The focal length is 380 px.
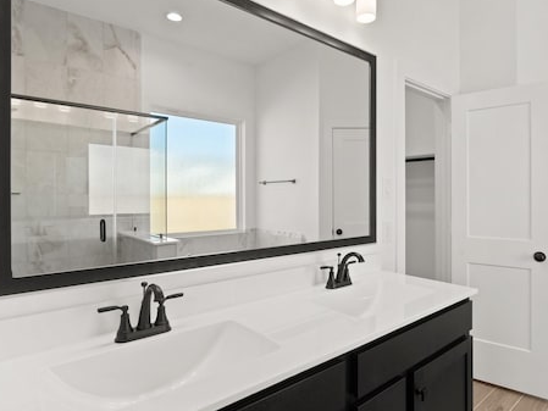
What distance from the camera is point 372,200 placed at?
204 centimetres

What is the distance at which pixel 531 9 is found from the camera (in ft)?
7.81

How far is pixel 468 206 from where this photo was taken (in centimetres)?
252

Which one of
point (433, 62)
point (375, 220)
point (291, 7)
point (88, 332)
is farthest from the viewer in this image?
point (433, 62)

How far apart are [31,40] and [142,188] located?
19.6 inches

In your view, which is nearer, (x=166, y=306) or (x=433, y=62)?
(x=166, y=306)

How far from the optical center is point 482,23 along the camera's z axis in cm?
255

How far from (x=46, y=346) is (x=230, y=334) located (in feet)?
1.58

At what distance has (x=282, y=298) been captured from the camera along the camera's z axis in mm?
1554

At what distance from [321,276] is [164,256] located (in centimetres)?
75

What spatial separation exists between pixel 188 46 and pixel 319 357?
114 centimetres

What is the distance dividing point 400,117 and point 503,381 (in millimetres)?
1822

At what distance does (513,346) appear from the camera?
91.1 inches

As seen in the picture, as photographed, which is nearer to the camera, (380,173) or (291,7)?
(291,7)

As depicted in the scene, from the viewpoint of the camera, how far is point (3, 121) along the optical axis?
3.42 ft

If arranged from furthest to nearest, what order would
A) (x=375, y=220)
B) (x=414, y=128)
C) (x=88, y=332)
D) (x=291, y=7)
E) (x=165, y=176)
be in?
(x=414, y=128)
(x=375, y=220)
(x=291, y=7)
(x=165, y=176)
(x=88, y=332)

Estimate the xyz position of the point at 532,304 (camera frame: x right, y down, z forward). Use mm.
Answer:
(1613, 616, 2230)

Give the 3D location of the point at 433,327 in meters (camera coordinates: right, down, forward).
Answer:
(0.60, 0.45, 1.37)

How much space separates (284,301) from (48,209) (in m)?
0.84

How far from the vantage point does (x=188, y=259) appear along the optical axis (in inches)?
53.8

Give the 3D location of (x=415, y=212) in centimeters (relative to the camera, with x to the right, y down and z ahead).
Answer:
(128, 6, 331)

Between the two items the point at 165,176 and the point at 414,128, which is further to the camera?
the point at 414,128

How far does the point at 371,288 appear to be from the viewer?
170 cm
